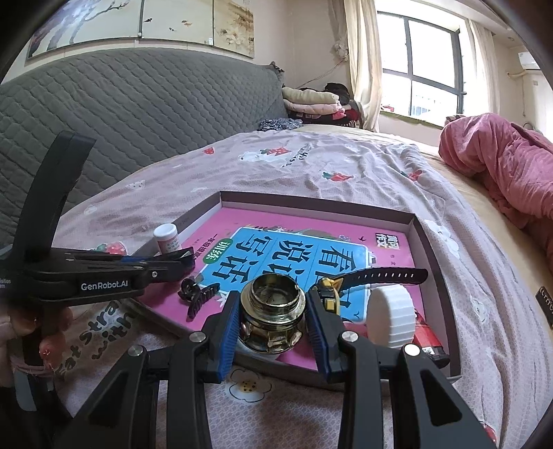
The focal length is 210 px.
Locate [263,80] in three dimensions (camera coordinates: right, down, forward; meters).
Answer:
(-0.081, -1.235, 1.277)

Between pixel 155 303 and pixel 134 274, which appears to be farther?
pixel 155 303

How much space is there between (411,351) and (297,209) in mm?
259

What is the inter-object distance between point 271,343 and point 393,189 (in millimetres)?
437

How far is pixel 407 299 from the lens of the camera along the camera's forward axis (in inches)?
4.30

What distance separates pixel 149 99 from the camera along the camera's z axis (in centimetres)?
57.6

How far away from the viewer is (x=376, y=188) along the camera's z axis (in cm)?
40.6

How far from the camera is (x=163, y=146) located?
2.293 feet

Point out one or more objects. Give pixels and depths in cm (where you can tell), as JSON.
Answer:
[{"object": "watch", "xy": [377, 276], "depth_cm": 17.8}, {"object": "gold glass bottle", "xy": [272, 316]}, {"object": "pink book", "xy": [311, 249], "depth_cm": 24.1}, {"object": "white lid", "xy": [391, 318], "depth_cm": 10.5}, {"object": "grey quilted headboard", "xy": [138, 104], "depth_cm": 54.0}, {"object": "red lighter", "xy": [427, 340], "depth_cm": 10.0}]

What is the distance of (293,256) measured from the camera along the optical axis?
23.1 centimetres

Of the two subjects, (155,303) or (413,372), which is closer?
(413,372)

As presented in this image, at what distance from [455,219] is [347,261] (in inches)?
10.46

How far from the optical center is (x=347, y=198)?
37.0 cm

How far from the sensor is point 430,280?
165 millimetres

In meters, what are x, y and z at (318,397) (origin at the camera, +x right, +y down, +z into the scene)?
(0.030, 0.107, 0.114)

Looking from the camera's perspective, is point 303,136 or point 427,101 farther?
point 427,101

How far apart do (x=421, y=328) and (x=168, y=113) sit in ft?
3.200

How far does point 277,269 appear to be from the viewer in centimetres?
21.6
